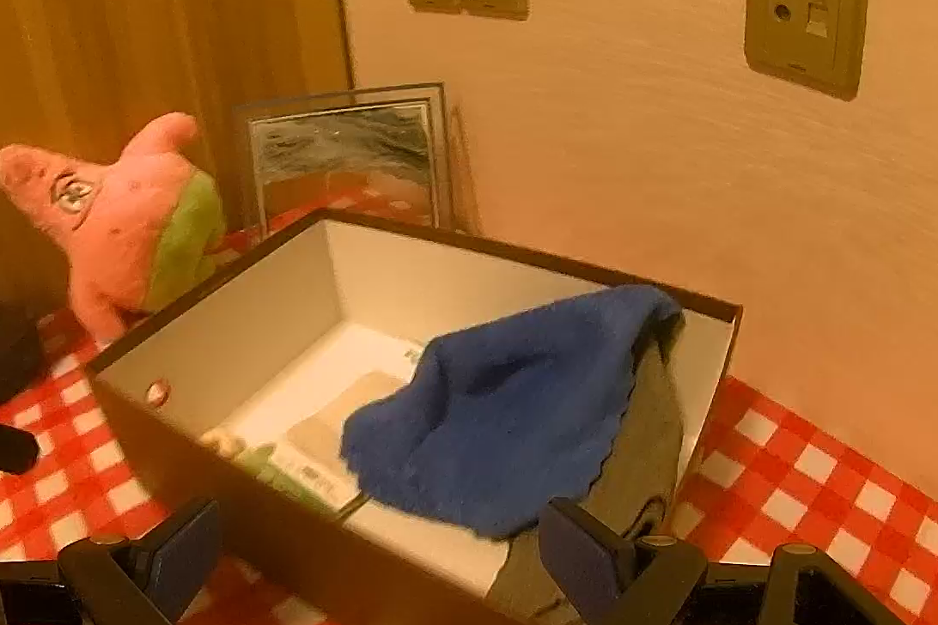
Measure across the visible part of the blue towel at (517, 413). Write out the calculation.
Real size ≈ 18.7 cm
Endpoints: (366, 493), (635, 351)
Size in the image = √((635 - 366)² + (493 - 351)²) = 304 px
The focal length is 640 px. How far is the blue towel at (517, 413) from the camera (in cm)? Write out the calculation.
Depth = focal length × real size / size in the image = 640 × 18.7 / 304 = 39.4 cm
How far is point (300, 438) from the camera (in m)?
0.451
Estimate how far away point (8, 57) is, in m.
0.514
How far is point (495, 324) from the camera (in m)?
0.411
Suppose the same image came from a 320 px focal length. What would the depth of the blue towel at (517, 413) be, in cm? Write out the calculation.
Depth = focal length × real size / size in the image = 320 × 18.7 / 304 = 19.7 cm
